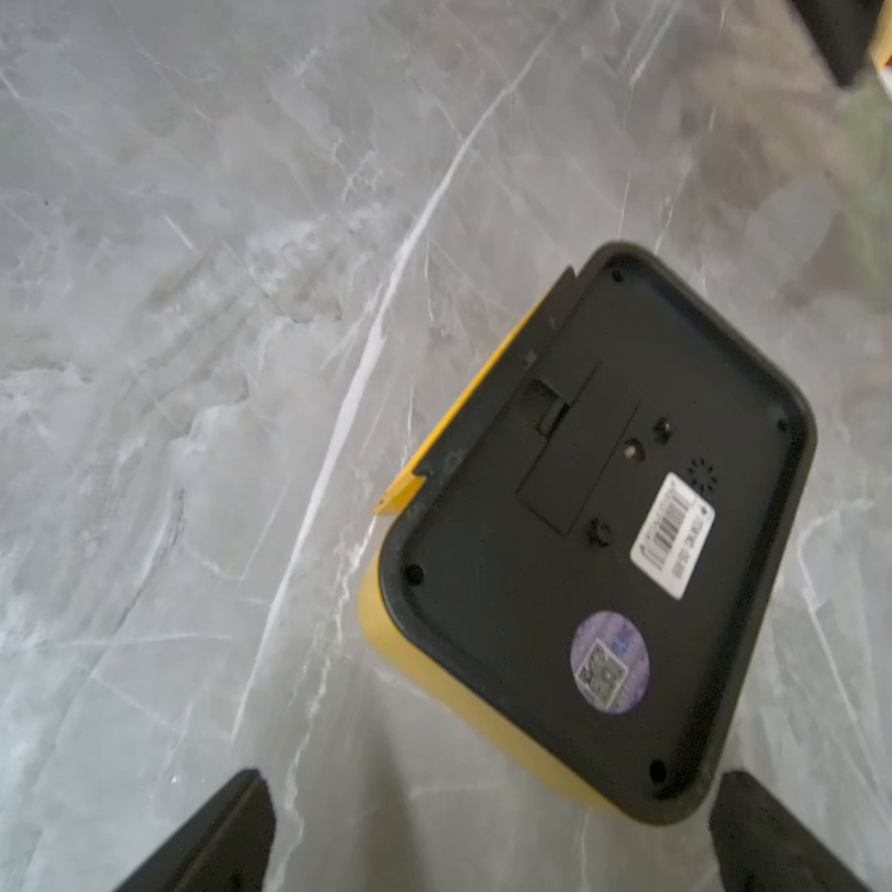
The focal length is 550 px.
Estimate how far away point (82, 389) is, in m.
0.15
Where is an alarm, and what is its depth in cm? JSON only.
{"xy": [516, 592], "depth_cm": 13.8}
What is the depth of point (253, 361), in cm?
17.0
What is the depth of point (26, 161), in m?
0.16
